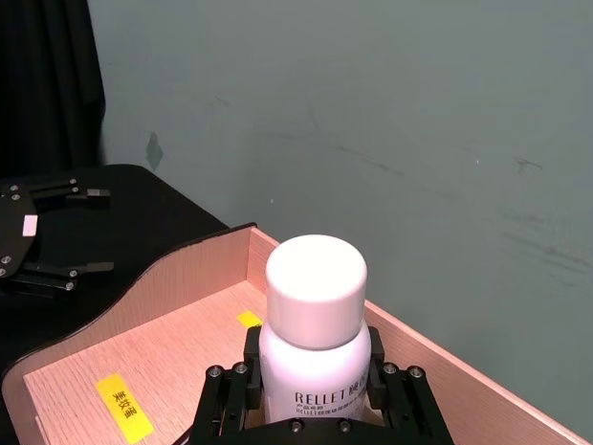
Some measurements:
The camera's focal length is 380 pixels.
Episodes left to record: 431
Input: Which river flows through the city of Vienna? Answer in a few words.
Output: The Danube
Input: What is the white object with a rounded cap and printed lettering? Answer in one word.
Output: Bottle
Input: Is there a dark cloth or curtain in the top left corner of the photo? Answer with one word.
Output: Yes
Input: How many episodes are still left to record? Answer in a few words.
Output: 431 episodes
Input: Checking: how far is the facial cleanser at 316,319 from my camera right now? Reply in plain English.
Output: Depth: 12.0 cm.
Input: If I'm looking through this camera, how far away is the spot at pixel 532,173? Reply in plain English.
Output: I'd estimate 28.5 cm.
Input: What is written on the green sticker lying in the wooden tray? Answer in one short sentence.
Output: The sticker in the wooden tray is yellow, not green, and has dark characters on it.
Input: In terms of distance from the camera, by what margin does the spot at pixel 88,55 exceed the spot at 136,347? Reply in plain English.
Output: The spot at pixel 88,55 sits 53.6 cm further back.
